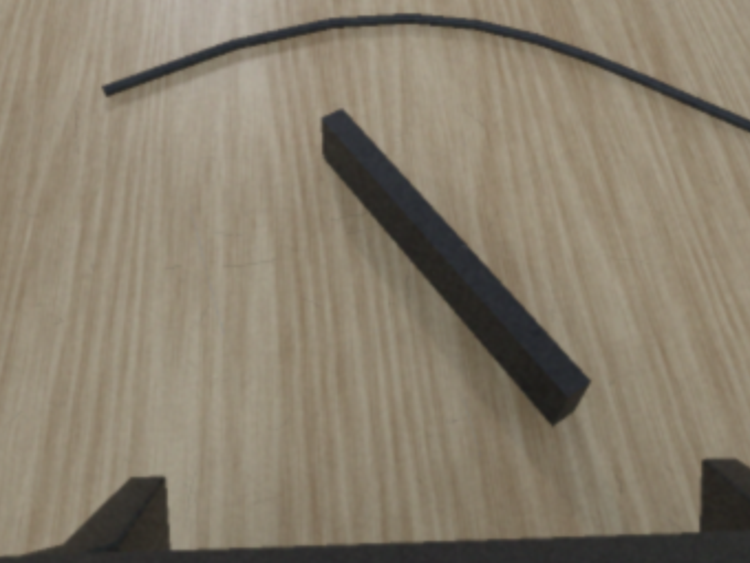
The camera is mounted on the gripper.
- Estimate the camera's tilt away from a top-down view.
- 34°
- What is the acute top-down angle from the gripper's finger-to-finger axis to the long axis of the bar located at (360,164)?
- 57°
